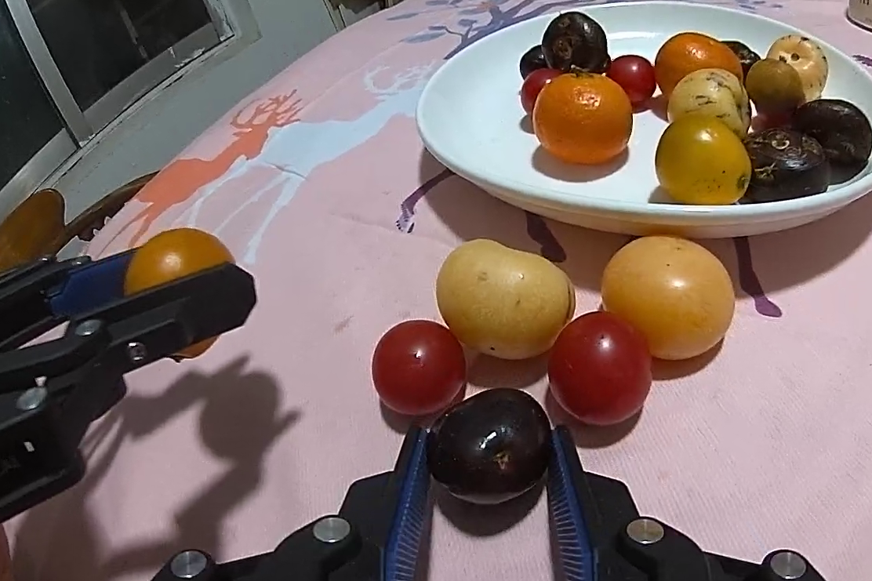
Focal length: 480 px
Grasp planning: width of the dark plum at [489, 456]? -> ~0.031 metres
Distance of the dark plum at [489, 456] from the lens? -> ~0.105 metres
